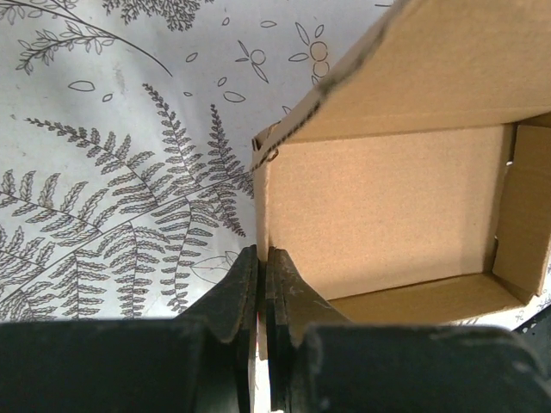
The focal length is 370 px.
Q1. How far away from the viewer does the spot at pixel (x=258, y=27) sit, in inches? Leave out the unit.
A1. 6.4

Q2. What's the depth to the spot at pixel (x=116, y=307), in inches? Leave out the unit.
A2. 6.2

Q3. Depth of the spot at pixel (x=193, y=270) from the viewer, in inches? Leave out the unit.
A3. 6.6

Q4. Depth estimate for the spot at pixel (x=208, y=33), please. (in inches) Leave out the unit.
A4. 6.0

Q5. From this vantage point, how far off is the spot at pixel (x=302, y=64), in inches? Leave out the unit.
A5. 6.8

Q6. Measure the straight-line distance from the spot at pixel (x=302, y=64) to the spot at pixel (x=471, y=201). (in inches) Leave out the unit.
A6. 4.1

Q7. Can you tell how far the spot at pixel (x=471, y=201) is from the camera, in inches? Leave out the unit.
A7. 7.0

